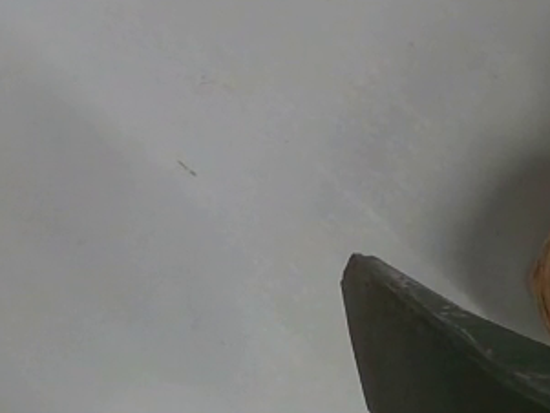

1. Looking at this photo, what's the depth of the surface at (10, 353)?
284 mm
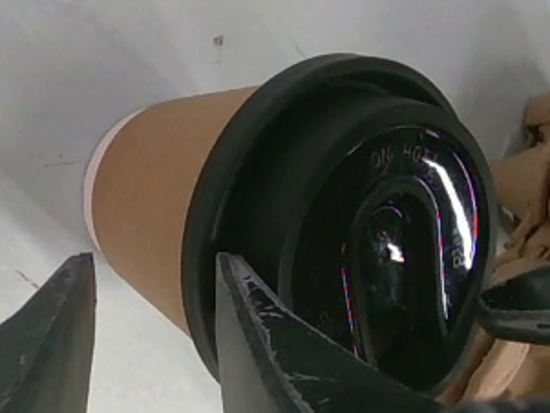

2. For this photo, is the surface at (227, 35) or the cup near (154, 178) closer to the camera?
the cup near (154, 178)
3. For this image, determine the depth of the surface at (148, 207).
170 mm
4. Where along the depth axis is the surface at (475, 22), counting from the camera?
332 mm
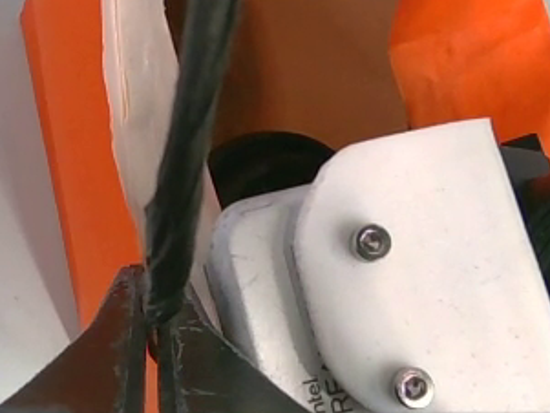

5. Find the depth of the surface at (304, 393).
108 mm
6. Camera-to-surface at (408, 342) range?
105 mm
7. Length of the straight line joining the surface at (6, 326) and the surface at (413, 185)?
300 mm
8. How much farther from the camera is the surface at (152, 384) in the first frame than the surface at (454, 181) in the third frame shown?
182 mm
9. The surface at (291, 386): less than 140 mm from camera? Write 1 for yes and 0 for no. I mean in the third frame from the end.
0
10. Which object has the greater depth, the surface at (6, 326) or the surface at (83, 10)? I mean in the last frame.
the surface at (6, 326)
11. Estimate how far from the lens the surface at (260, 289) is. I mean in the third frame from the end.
307 mm
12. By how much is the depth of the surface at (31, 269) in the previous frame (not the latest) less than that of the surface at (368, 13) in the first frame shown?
107 mm
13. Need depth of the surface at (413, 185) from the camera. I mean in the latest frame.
112 mm
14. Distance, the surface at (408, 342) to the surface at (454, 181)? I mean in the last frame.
26 mm
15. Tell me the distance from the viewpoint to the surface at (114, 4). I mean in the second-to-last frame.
222 mm
